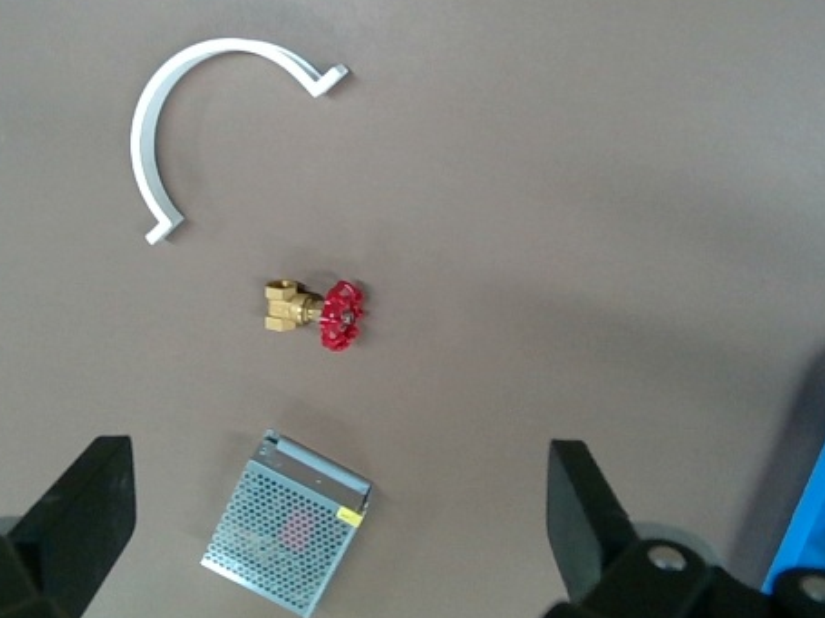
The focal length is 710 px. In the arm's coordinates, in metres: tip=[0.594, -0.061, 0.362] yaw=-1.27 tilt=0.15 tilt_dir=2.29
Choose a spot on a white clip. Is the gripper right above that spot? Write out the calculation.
White clip: at (144, 136)
Going straight down, the gripper lands at: (440, 221)
Error right in the picture ≈ -0.220 m
Error up in the picture ≈ 0.067 m
Picture right, in the arm's axes = (cos(yaw), sin(yaw)) = (cos(-1.27), sin(-1.27)) = (0.296, -0.955)
Picture up, in the arm's axes = (-sin(yaw), cos(yaw)) = (0.955, 0.296)
Move = error right × picture right + error up × picture up = -0.220 × (0.296, -0.955) + 0.067 × (0.955, 0.296) = (-0.001, 0.230) m
Target = tip + move = (0.594, -0.061) + (-0.001, 0.230) = (0.593, 0.169) m
Length of the move = √((-0.001)² + 0.230²) = 0.230 m
Lined up (within 0.02 m)? 0.230 ≥ 0.02, so no
